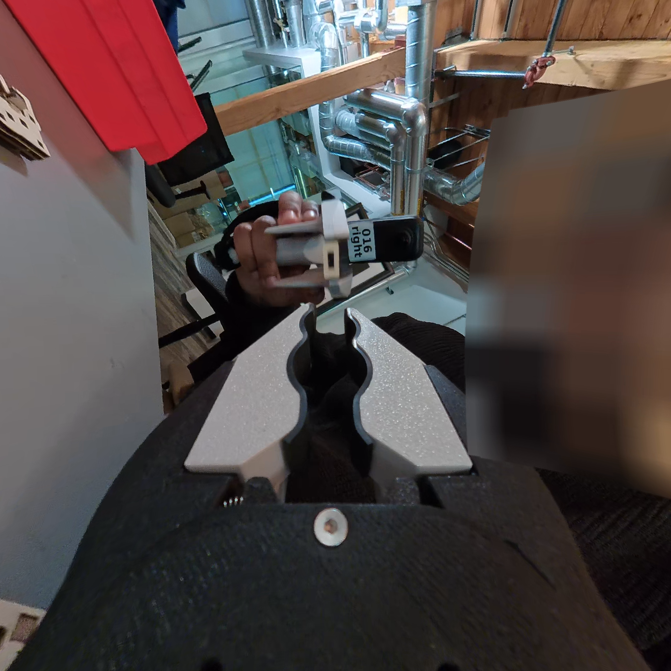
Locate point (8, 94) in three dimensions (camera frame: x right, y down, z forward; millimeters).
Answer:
(-153, -113, 132)

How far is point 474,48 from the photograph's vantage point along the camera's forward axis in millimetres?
2289

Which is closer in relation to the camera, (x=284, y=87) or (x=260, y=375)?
(x=260, y=375)

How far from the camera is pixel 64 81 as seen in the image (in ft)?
0.82

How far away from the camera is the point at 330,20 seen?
3.38 m

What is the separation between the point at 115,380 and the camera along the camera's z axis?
0.13 meters

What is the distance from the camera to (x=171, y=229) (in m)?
4.03

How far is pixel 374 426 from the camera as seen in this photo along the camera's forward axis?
0.241 feet

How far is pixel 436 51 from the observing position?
2491 mm

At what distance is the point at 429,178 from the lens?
2740 millimetres

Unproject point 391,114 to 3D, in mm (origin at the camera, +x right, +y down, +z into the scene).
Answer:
(485, -1910, 2433)

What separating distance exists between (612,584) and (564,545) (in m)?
0.25

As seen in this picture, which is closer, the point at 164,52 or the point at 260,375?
the point at 260,375

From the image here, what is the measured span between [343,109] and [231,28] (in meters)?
3.03

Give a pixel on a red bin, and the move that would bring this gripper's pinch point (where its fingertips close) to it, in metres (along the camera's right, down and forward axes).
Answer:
(109, 72), offset (-0.206, -0.224, 0.103)

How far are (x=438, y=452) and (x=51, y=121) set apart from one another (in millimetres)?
312

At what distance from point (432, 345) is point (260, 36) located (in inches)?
256.72

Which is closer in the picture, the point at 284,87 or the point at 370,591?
the point at 370,591
